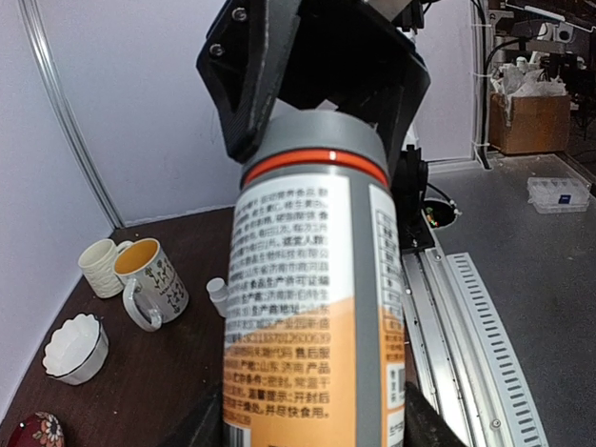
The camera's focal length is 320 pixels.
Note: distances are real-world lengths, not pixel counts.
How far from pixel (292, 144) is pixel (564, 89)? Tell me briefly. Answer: Best guess: 35.4 in.
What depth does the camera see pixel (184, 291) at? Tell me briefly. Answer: Roughly 19.9 in from the viewpoint.
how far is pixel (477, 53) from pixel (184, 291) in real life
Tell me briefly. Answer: Around 29.8 in.
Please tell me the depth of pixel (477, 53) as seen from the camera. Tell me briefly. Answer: Somewhere near 22.0 in.
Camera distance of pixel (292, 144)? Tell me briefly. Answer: 3.3 in, roughly.
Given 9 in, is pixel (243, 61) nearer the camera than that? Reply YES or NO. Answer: YES.
